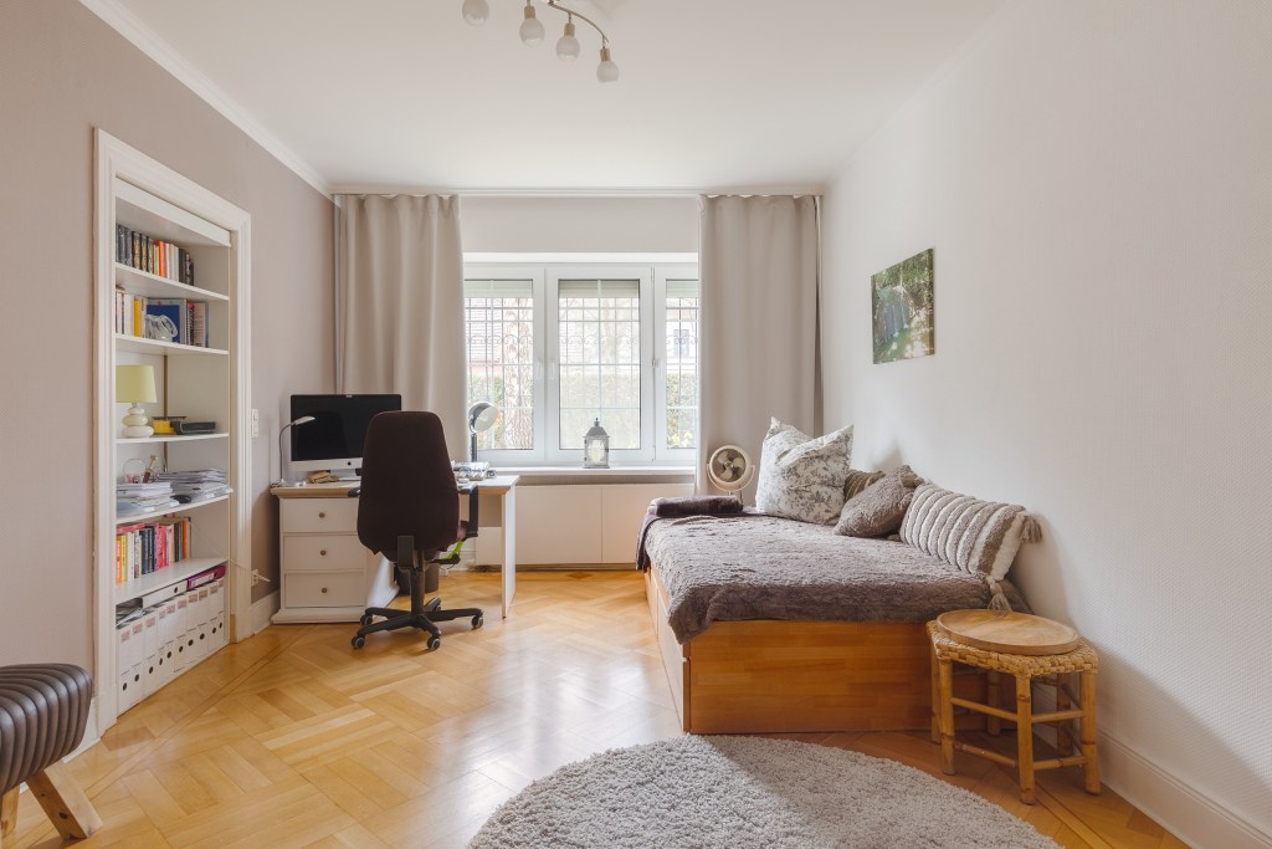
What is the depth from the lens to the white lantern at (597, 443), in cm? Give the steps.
Edges: (598, 417), (597, 468)
Actual size parallel to the image plane: about 35.5 cm
Size in the image = sqrt((598 - 597)^2 + (468 - 417)^2) = 51 px
Focal length: about 670 px
Depth = focal length * actual size / size in the image = 670 * 35.5 / 51 = 466.4 cm
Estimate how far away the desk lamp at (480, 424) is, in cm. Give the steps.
Edges: (495, 406), (471, 459)
Actual size parallel to the image plane: about 37.4 cm
Size in the image = sqrt((495 - 471)^2 + (459 - 406)^2) = 58 px
Depth = focal length * actual size / size in the image = 670 * 37.4 / 58 = 432.0 cm
